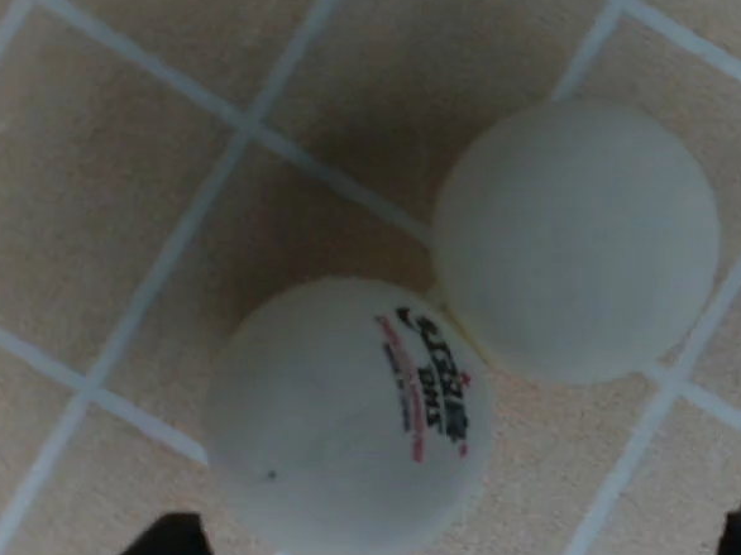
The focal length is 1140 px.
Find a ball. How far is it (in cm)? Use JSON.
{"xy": [578, 230], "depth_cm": 14.5}
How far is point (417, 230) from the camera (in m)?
0.182
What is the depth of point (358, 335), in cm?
14.7
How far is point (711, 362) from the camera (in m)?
0.182
